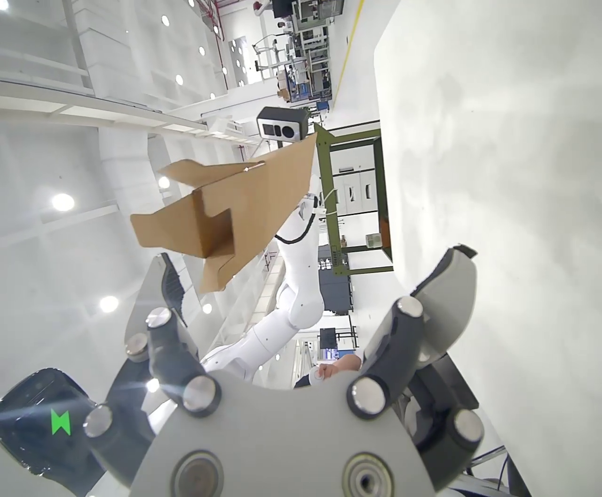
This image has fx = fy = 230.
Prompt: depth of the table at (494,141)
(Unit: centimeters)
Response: Approximately 21.0 centimeters.

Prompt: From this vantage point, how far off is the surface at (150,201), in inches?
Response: 172.6 inches from the camera.

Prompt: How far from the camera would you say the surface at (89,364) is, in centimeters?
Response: The surface at (89,364) sits about 329.7 centimeters away.

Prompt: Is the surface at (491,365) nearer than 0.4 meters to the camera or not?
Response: yes

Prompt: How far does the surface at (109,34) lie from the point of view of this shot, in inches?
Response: Somewhere near 137.2 inches.

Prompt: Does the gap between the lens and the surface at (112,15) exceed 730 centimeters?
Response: no

